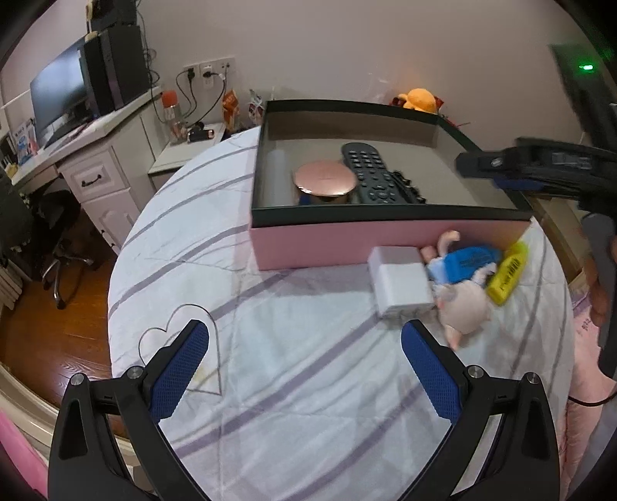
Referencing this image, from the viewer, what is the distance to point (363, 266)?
0.184 metres

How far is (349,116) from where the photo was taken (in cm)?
29.9

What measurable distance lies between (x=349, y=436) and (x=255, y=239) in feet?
0.453

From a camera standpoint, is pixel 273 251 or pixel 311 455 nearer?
pixel 311 455

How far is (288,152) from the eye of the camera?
0.928 feet

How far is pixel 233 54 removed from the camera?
751mm

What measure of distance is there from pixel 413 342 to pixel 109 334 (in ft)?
0.701

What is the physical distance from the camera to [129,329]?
13.9 centimetres

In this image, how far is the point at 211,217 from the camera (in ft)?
0.689

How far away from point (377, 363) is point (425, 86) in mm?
1381

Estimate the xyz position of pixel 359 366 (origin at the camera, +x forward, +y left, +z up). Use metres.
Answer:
(0.134, -0.036, -0.071)

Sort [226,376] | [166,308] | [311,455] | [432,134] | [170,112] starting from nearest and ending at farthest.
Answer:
[311,455] < [226,376] < [166,308] < [432,134] < [170,112]

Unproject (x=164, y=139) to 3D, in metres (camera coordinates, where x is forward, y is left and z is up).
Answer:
(0.890, 0.653, 0.539)

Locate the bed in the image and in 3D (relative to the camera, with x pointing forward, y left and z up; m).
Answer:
(292, 385), at (0.126, 0.006, -0.079)

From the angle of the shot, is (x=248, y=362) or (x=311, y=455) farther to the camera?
(x=248, y=362)

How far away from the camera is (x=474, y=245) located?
7.18 inches

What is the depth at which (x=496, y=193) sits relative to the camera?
0.694ft

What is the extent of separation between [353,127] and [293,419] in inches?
13.86
